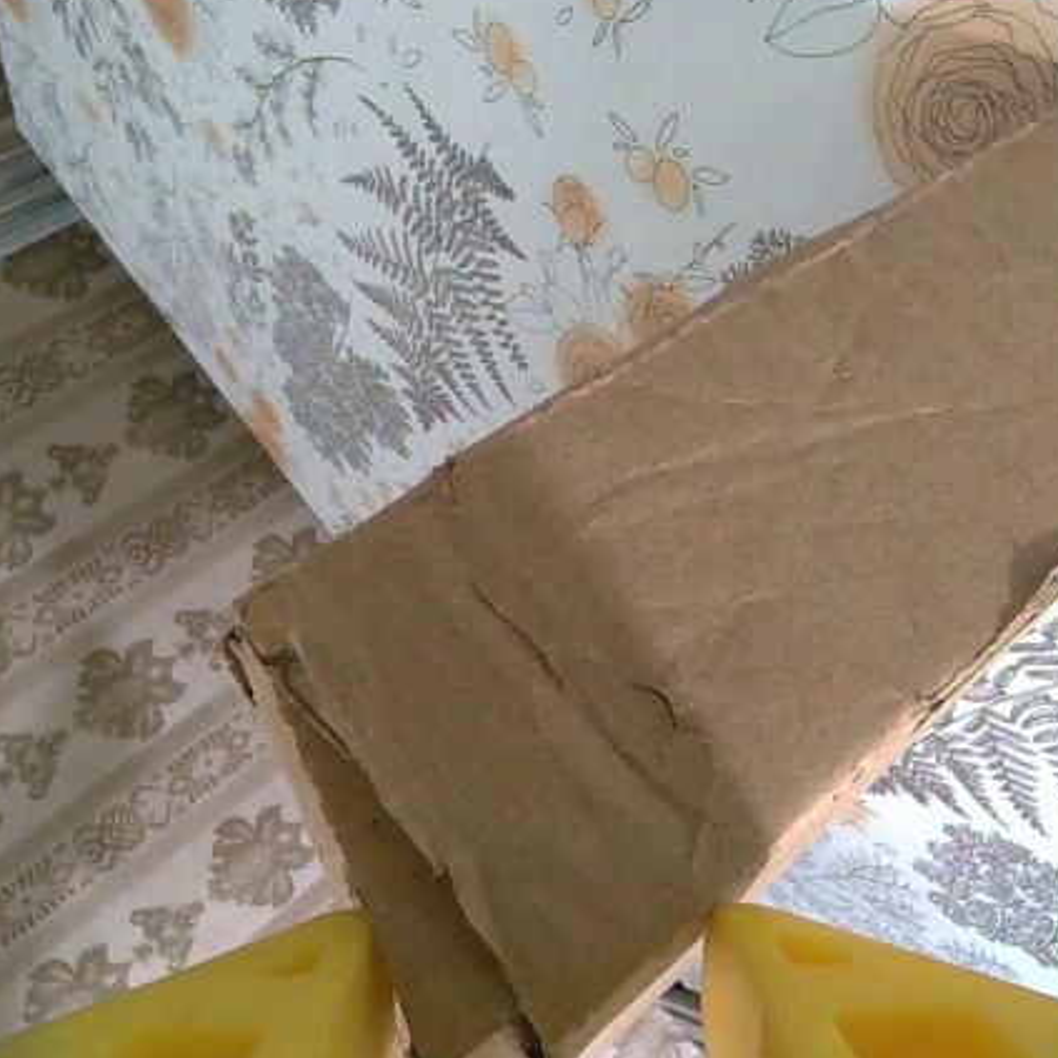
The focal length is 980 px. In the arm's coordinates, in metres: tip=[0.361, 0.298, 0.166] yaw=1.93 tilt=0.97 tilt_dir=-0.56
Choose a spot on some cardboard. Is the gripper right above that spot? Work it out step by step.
Cardboard: at (579, 689)
Spot straight below the gripper: (552, 954)
Gap right in the image ≈ -0.015 m, ignoring height (the point only appears right of the landing spot because of the viewpoint)
Gap up in the image ≈ 0.013 m
Image right, in the arm's axes = (cos(yaw), sin(yaw)) = (cos(1.93), sin(1.93)) = (-0.352, 0.936)
Image up, in the arm's axes = (-sin(yaw), cos(yaw)) = (-0.936, -0.352)
Move = gap right × image right + gap up × image up = -0.015 × (-0.352, 0.936) + 0.013 × (-0.936, -0.352) = (-0.007, -0.019) m
Goal = tip + move = (0.361, 0.298) + (-0.007, -0.019) = (0.354, 0.279) m
Distance to move = √((-0.007)² + (-0.019)²) = 0.02025 m
Lined up (within 0.02 m)? 0.02025 ≥ 0.02, so no
